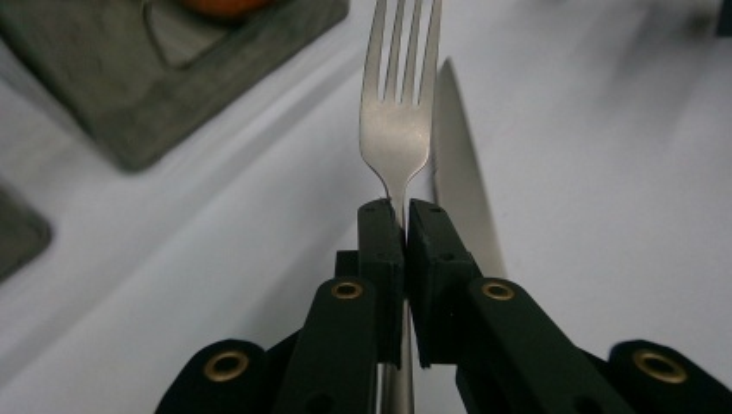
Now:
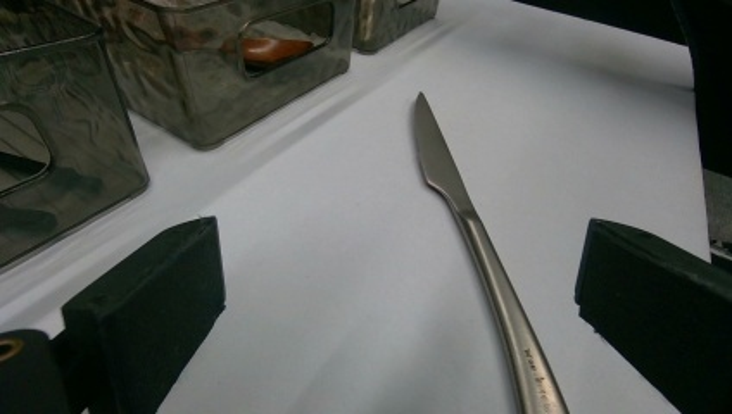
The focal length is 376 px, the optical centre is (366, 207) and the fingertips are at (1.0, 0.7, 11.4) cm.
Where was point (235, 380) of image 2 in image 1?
out of view
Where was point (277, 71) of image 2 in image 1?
[225, 46]
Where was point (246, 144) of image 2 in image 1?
[193, 158]
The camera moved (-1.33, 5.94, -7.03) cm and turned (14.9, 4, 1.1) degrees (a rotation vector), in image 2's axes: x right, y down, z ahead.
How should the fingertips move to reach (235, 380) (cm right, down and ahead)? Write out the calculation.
In image 1: out of view, so can't triangulate
Depth ≈ 13.2 cm
Right of the camera = (x − centre x) × depth ÷ focal length = (235 − 366) × 13.2 ÷ 376 = -4.6 cm
Down from the camera = (y − centre y) × depth ÷ focal length = (380 − 207) × 13.2 ÷ 376 = 6.1 cm
Offset = (right, down, depth) − fingertips = (-4.6, 6.1, 13.2) − (1.0, 0.7, 11.4) = (-5.6, 5.4, 1.8) cm
Is that point where the fingertips would close? no
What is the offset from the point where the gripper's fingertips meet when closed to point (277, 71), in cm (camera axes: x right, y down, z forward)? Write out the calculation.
In image 1: (225, 46)
Lens distortion: small
Without the rotation = (225, 46) rotated by (-14.9, -4, -1.1) degrees = (203, 152)
Disparity in y = 152 − 71 = 81 px
Pixels from centre = 152 − 207 = -55 px
Depth = (focal length × move down − pixels from centre × move ahead) ÷ disparity = (376 × 5.94 − (-55) × (-7.03)) ÷ 81 = (2233.44 − 386.65) ÷ 81 = 1846.79 ÷ 81 = 22.8 cm
Right of the camera = (x − centre x) × depth ÷ focal length = (277 − 366) × 22.8 ÷ 376 = -5.4 cm
Down from the camera = (y − centre y) × depth ÷ focal length = (71 − 207) × 22.8 ÷ 376 = -8.2 cm
Offset = (right, down, depth) − fingertips = (-5.4, -8.2, 22.8) − (1.0, 0.7, 11.4) = (-6.4, -8.9, 11.4) cm
Is that point where the fingertips would close? no
